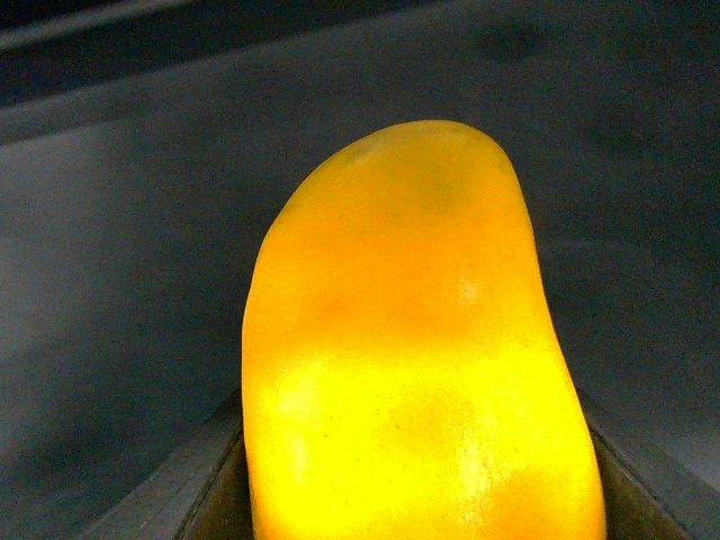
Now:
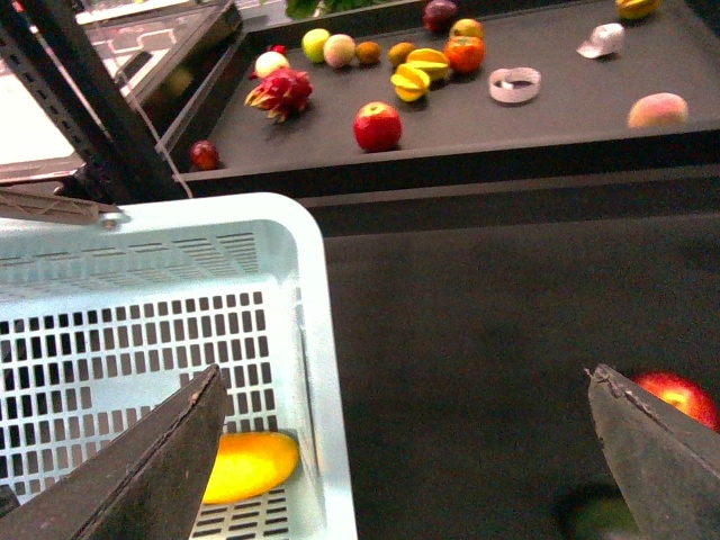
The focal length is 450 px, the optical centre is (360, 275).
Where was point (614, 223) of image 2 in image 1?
[394, 27]
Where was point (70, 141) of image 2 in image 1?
out of view
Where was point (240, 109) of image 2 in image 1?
out of view
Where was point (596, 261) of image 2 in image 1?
[369, 83]
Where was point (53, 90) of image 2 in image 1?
out of view
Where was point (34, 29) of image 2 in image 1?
out of view
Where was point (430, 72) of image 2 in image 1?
out of view
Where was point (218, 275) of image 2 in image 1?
out of view
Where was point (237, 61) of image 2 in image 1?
out of view
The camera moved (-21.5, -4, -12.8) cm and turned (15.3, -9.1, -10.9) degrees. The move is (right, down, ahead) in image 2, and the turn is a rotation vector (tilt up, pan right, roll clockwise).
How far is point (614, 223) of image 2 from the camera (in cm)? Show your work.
Same point in image 1: (394, 27)
Lens distortion: small
Without the rotation = (394, 27) rotated by (-15.3, 9.1, 10.9) degrees = (493, 177)
Shift in x = 493 - 614 = -121 px
Pixels from centre = 493 - 360 = 133 px
Depth = (focal length × move right - pixels from centre × move ahead) / shift = (450 × (-21.5) - 133 × (-12.8)) / (-121) = (-9675 - (-1702.4)) / (-121) = -7972.6 / (-121) = 65.9 cm
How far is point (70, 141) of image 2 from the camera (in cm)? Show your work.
Same point in image 1: out of view, so can't triangulate
Depth ≈ 71.4 cm
